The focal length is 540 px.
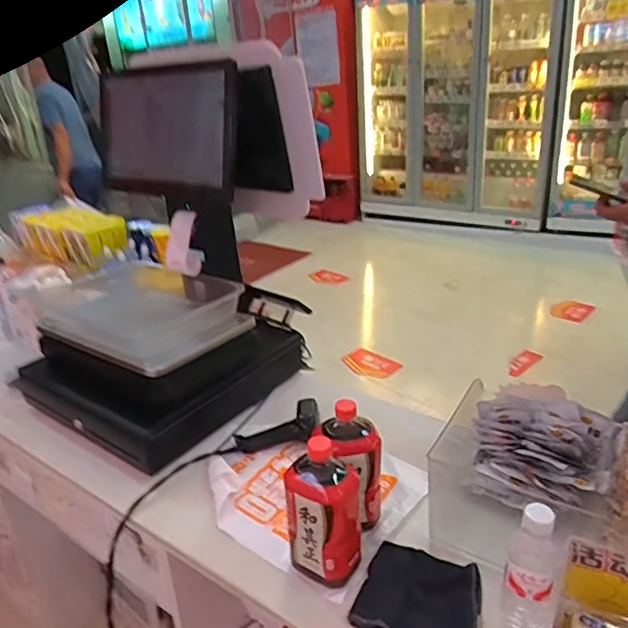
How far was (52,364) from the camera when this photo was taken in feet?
3.416

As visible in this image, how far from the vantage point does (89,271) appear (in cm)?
149.7

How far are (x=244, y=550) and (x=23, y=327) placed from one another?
84.1 centimetres

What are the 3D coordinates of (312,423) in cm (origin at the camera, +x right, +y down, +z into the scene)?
(-0.2, 19.0, 94.2)

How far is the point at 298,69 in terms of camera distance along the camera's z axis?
932 mm

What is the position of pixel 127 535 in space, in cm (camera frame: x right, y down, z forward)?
(-29.7, 35.3, 86.5)

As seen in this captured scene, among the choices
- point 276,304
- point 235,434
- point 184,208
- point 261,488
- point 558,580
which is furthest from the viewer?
point 276,304

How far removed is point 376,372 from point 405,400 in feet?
0.568

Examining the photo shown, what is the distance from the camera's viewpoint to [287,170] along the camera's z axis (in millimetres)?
1046

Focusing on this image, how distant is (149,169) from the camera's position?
1.044 meters

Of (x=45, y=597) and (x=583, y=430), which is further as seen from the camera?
(x=45, y=597)

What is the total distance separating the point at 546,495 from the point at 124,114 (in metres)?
0.972

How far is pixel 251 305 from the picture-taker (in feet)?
4.148

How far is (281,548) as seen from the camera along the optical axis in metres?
0.757

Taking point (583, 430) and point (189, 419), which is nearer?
point (583, 430)

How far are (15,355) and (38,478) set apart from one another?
385 millimetres

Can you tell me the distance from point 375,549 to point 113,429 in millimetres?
478

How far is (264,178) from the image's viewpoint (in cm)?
109.4

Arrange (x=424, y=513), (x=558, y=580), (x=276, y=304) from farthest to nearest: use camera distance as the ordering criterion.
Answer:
1. (x=276, y=304)
2. (x=424, y=513)
3. (x=558, y=580)

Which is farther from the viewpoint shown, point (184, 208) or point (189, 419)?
point (184, 208)

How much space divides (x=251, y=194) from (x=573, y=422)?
0.739 m

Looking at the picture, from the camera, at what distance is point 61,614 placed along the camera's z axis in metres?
1.290

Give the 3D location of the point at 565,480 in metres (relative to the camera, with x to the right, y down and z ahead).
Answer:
(0.363, 0.240, 0.782)
